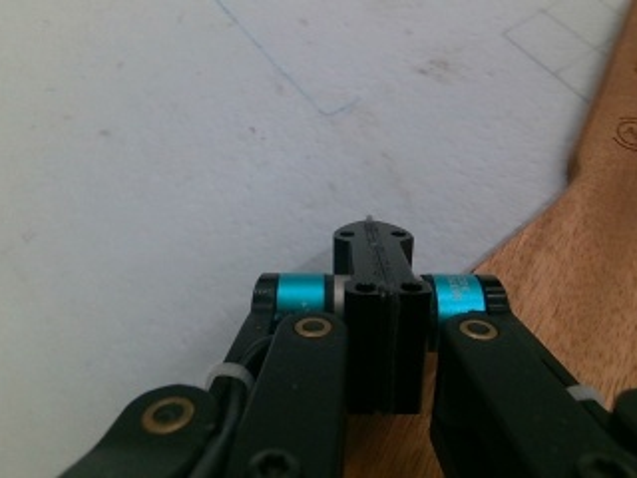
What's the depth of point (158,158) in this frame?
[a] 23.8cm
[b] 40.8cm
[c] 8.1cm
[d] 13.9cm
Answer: d
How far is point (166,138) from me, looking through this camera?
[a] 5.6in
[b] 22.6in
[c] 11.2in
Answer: a
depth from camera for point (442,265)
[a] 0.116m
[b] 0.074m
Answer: a
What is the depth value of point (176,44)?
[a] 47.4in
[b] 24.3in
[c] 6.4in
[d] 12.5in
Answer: c
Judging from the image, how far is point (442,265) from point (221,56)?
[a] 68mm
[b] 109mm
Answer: b
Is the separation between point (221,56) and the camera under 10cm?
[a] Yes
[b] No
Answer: b
